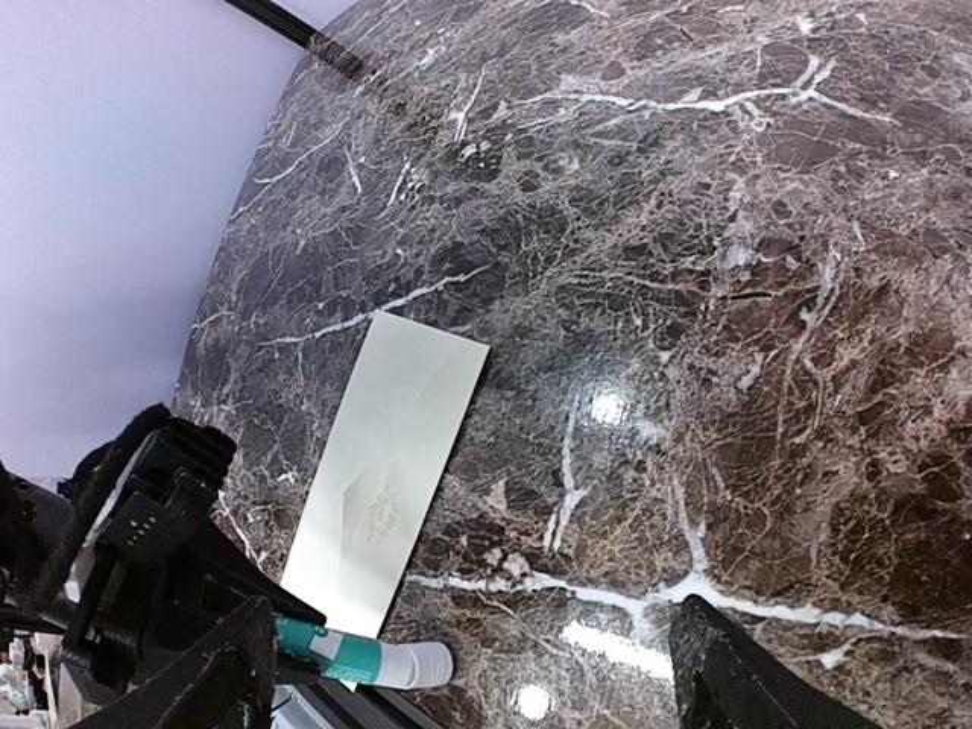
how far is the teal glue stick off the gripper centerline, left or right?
5.6cm to the left
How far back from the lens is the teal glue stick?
~20.0cm
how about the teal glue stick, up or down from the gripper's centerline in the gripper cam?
down
